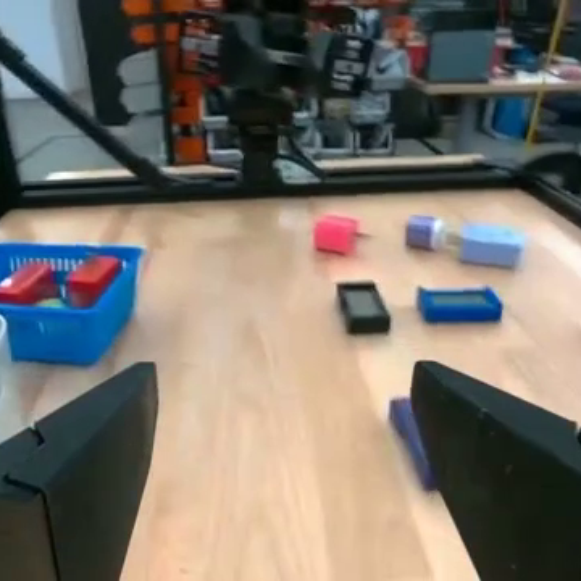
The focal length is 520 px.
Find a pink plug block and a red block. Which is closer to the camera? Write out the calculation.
Pink plug block: at (336, 228), depth ≈ 54.7 cm
Red block: at (28, 288), depth ≈ 42.1 cm
Depths: 42.1 < 54.7
Closer to the camera: red block
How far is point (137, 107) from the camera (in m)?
2.690
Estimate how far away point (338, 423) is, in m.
0.333
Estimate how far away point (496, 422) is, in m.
0.075
